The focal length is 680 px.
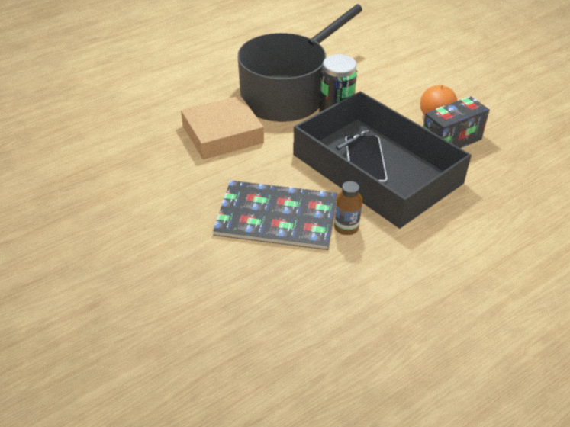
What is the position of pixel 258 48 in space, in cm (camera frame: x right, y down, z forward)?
(-6.3, -39.0, 160.2)

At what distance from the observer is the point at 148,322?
112.2 cm

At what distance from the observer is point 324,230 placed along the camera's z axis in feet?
4.157

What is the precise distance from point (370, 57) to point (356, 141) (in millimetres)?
374

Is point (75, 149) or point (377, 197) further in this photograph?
point (75, 149)

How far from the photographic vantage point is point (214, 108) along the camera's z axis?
1.493 metres

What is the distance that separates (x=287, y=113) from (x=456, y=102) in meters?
0.368

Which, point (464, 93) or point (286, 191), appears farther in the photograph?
point (464, 93)

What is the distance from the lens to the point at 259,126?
1.448 m

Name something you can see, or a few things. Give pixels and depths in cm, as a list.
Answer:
- bottle (348, 209): 122.9 cm
- box (458, 121): 140.6 cm
- pot (285, 63): 164.9 cm
- phone (368, 156): 143.0 cm

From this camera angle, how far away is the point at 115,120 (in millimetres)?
1530

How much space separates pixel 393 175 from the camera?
4.588ft

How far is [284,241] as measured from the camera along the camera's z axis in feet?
4.107

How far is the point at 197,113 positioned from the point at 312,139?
0.917 feet

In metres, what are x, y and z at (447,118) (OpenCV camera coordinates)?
(0.338, -0.198, 1.412)

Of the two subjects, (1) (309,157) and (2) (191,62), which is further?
(2) (191,62)

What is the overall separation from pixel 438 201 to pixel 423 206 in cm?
5.2

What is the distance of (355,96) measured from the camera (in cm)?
148.7
